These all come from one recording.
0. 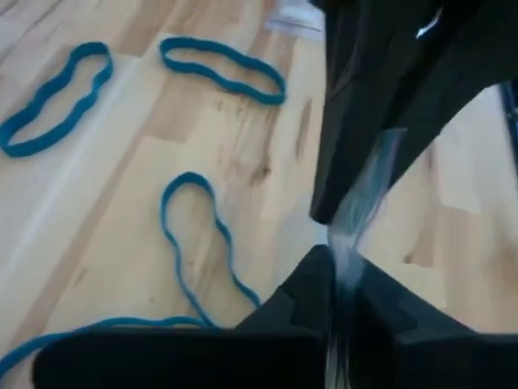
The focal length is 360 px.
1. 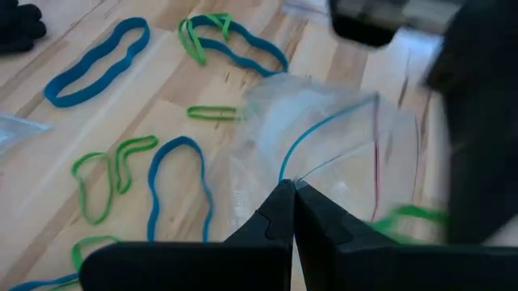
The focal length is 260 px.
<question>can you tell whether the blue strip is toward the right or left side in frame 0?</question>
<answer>left</answer>
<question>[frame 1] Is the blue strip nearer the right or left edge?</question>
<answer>left</answer>
